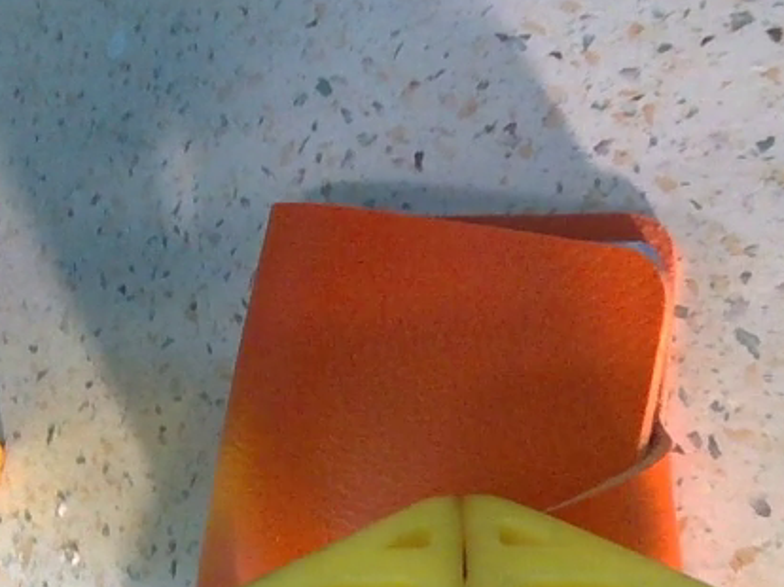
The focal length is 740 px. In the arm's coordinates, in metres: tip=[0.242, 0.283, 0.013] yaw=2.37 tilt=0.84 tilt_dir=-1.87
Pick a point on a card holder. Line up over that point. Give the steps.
Card holder: pixel (447, 377)
Where the gripper would land: (503, 539)
Gap right in the image ≈ -0.002 m
Gap up in the image ≈ 0.021 m
Image right, in the arm's axes = (cos(yaw), sin(yaw)) = (cos(2.37), sin(2.37)) = (-0.717, 0.697)
Image up, in the arm's axes = (-sin(yaw), cos(yaw)) = (-0.697, -0.717)
Move = gap right × image right + gap up × image up = -0.002 × (-0.717, 0.697) + 0.021 × (-0.697, -0.717) = (-0.013, -0.016) m
New position = tip + move = (0.242, 0.283) + (-0.013, -0.016) = (0.229, 0.267) m
Distance to move = √((-0.013)² + (-0.016)²) = 0.021 m
Lined up already (within 0.02 m)? 0.021 ≥ 0.02, so no
